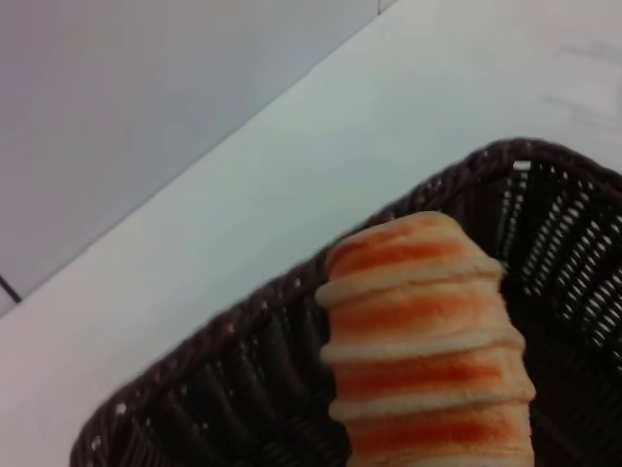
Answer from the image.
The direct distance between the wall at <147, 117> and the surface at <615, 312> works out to 35.2 centimetres.
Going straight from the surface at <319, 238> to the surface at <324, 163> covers 8.3 centimetres.
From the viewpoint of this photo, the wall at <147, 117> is 46.1 centimetres away.
